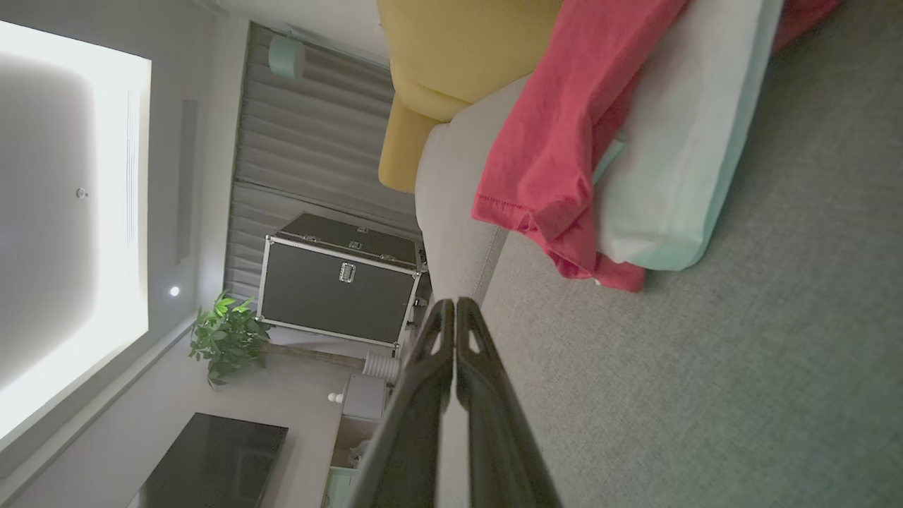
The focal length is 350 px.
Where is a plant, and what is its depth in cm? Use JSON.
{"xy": [226, 334], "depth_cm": 299.0}
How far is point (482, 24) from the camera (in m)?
0.551
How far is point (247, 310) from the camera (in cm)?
328.3
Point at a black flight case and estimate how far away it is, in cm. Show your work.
Pixel: (338, 283)
Endpoints: (262, 263), (421, 294)
Span in pixels = √((421 - 262)² + (294 - 263)²) = 162 px
True span ≈ 121.8 cm
Depth = focal length · true span / span in pixels = 350 · 121.8 / 162 = 263.1 cm
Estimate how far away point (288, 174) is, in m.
3.437
